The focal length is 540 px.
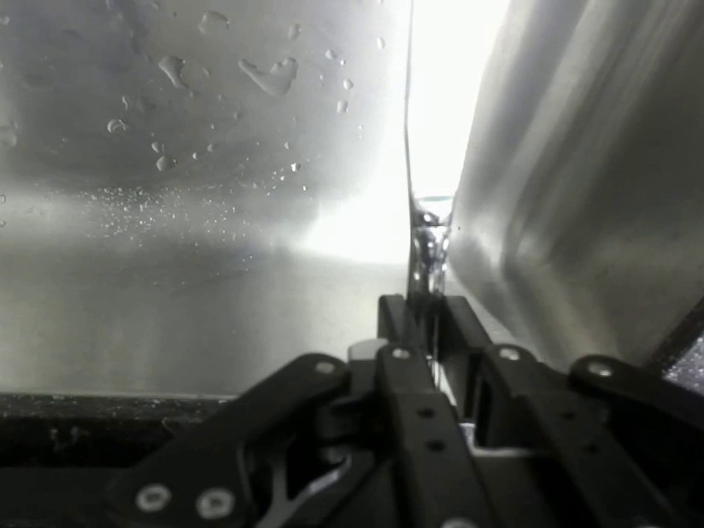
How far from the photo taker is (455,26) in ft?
0.432

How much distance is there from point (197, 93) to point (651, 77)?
8.80 inches

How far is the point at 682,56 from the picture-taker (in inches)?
9.74

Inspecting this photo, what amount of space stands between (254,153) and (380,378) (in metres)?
0.217

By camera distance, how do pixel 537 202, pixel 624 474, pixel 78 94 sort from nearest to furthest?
pixel 624 474
pixel 78 94
pixel 537 202

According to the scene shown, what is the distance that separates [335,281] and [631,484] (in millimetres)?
258

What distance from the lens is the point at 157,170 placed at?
1.014 ft

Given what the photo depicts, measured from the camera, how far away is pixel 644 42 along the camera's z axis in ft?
0.847

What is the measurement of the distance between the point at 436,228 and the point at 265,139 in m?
0.175

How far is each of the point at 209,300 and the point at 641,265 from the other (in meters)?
0.228

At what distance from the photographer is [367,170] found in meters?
0.320

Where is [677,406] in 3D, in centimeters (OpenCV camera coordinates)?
(6.4, 2.8, 11.0)

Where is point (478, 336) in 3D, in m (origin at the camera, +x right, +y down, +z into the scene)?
(0.033, 0.019, 0.142)

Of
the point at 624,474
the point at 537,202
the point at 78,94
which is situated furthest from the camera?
the point at 537,202

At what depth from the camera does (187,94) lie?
0.923 feet

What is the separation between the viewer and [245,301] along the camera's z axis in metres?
0.311

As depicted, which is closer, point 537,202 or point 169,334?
point 169,334

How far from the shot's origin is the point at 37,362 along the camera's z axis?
0.259 meters

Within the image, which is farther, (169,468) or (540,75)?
(540,75)

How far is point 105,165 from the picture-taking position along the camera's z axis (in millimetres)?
303

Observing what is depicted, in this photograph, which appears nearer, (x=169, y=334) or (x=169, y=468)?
(x=169, y=468)

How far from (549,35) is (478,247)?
0.127 meters

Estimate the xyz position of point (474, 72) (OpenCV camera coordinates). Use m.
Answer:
(0.031, -0.048, 0.138)
